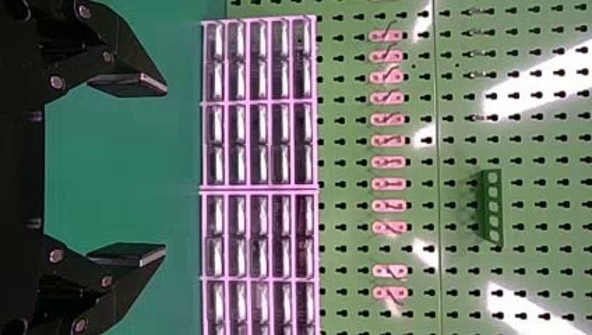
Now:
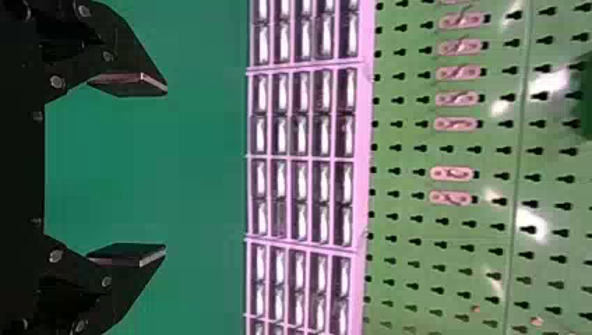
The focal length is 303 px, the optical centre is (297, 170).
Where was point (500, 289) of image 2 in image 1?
out of view
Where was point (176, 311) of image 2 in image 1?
out of view
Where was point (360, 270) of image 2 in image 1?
out of view
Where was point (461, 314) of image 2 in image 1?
out of view
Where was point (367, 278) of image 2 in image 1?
out of view
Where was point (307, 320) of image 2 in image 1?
out of view
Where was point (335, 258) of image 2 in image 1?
out of view
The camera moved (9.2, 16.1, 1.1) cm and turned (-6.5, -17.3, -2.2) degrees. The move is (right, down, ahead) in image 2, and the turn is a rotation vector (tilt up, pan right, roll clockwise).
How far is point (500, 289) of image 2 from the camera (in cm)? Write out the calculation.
Match in image 1: out of view, so can't triangulate
Estimated depth ≈ 58.7 cm
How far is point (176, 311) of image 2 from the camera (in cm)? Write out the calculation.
Match in image 1: out of view, so can't triangulate
Estimated depth ≈ 46.7 cm
